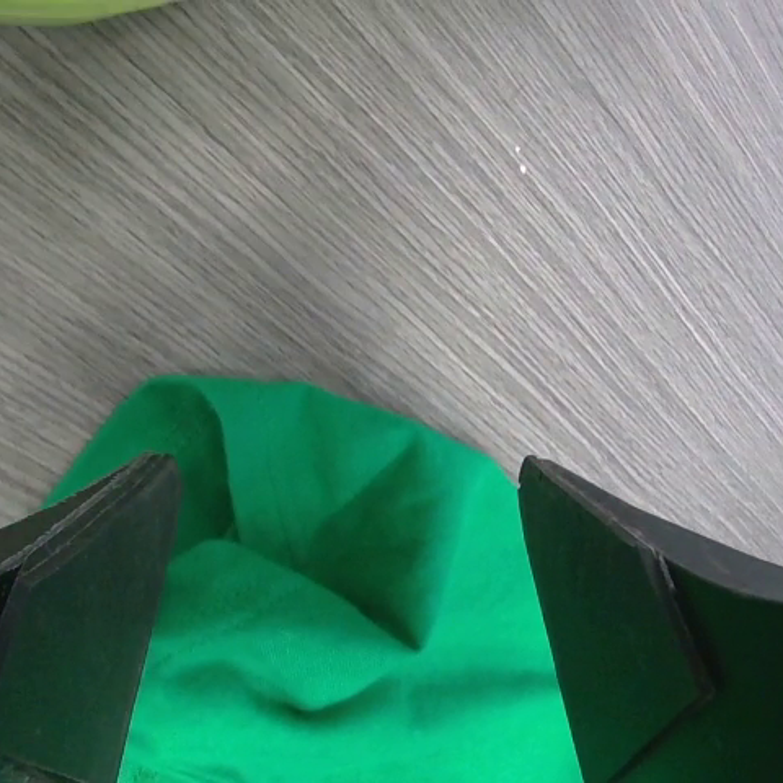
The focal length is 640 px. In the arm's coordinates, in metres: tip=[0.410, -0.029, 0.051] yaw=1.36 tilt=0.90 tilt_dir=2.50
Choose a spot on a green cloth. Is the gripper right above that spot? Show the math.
Green cloth: pixel (351, 632)
Where the gripper would land: (300, 454)
Offset right in the image ≈ 0.004 m
Offset up in the image ≈ -0.041 m
Image right, in the arm's axes = (cos(yaw), sin(yaw)) = (cos(1.36), sin(1.36)) = (0.209, 0.978)
Image up, in the arm's axes = (-sin(yaw), cos(yaw)) = (-0.978, 0.209)
Move = offset right × image right + offset up × image up = 0.004 × (0.209, 0.978) + (-0.041) × (-0.978, 0.209) = (0.041, -0.005) m
Target = tip + move = (0.410, -0.029) + (0.041, -0.005) = (0.451, -0.034) m
Length of the move = √(0.041² + (-0.005)²) = 0.041 m
Lined up (within 0.02 m)? 0.041 ≥ 0.02, so no
